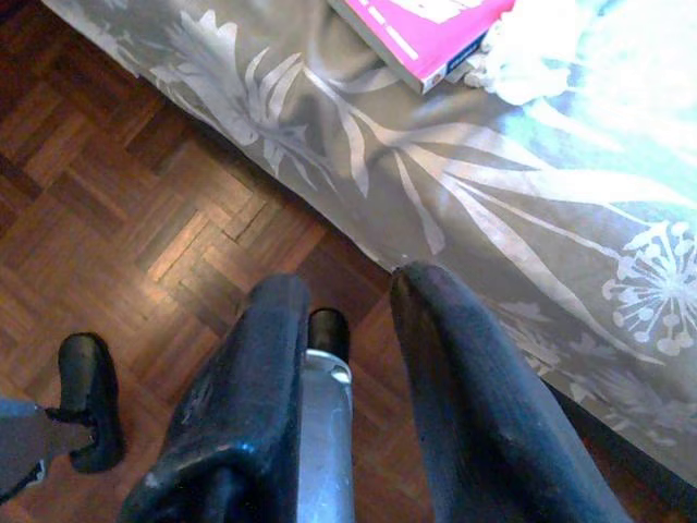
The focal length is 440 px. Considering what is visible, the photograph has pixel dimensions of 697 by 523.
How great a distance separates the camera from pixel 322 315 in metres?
0.653

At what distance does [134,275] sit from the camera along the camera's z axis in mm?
685

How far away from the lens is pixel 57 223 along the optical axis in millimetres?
691

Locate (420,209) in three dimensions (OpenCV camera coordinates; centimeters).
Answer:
(5.1, -3.3, 29.2)

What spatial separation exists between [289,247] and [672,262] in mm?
507

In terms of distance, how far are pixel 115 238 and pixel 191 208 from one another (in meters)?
0.129

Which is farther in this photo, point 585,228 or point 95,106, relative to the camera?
point 95,106

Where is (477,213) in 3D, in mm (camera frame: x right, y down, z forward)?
(83, -28, 272)

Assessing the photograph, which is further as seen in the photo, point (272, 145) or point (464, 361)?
point (272, 145)

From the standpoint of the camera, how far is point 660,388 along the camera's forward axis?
0.278 metres

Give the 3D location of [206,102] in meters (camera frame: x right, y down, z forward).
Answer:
(-0.128, -0.145, 0.407)

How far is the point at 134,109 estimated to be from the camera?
0.681 m

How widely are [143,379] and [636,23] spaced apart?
0.720 metres

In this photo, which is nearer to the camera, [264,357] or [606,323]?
[264,357]

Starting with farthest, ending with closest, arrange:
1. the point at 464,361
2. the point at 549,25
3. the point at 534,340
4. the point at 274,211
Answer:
1. the point at 274,211
2. the point at 534,340
3. the point at 549,25
4. the point at 464,361

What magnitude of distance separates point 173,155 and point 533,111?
582mm

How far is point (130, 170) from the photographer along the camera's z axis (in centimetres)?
68.5

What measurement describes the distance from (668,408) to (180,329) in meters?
0.616

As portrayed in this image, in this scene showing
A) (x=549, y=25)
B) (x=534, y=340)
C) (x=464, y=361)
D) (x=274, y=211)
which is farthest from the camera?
(x=274, y=211)

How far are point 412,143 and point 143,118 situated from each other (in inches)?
22.24

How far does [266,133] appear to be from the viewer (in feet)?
1.160

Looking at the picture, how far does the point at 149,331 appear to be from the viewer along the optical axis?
2.235 feet

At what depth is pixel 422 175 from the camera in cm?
27.7
